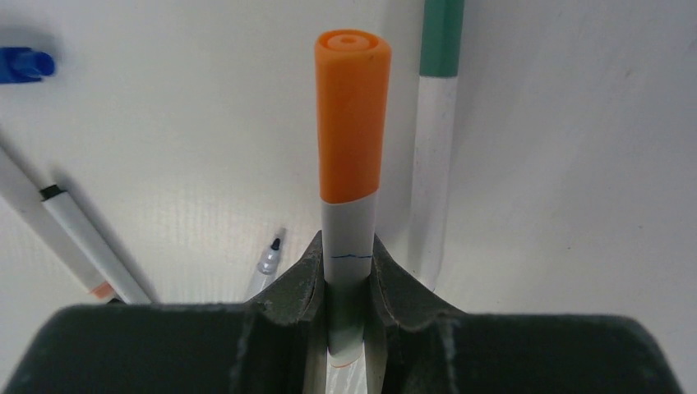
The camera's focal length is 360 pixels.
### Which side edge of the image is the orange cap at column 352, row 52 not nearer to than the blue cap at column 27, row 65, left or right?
left

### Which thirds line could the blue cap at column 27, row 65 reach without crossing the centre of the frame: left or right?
left

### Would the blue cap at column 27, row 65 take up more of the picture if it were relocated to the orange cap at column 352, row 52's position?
yes

